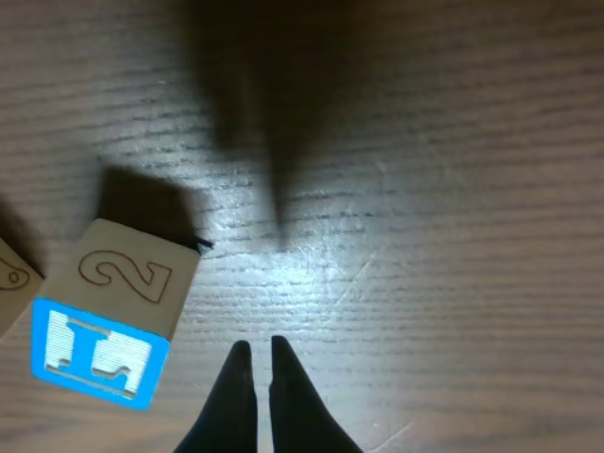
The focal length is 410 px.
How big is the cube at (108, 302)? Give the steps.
True span ≈ 4.2 cm
Edges: (80, 390), (133, 229)
Span in the image = √((133 - 80)² + (390 - 229)²) = 169 px
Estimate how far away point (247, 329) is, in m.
0.13
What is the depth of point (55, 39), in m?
0.08
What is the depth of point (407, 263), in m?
0.11
